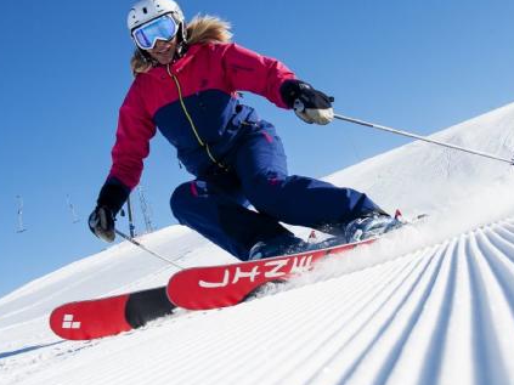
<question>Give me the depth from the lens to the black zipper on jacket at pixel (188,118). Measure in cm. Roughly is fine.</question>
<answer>The depth is 273 cm.</answer>
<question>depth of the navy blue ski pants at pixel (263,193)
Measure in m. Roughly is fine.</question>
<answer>Estimated at 2.58 m.</answer>
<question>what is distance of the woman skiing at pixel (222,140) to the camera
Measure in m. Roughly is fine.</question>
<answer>Around 2.72 m.</answer>
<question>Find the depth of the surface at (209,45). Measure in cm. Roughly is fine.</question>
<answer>Estimated at 278 cm.</answer>
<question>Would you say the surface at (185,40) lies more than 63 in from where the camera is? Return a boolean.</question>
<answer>true</answer>
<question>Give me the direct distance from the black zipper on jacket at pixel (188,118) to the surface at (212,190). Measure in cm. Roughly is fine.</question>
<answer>About 32 cm apart.</answer>
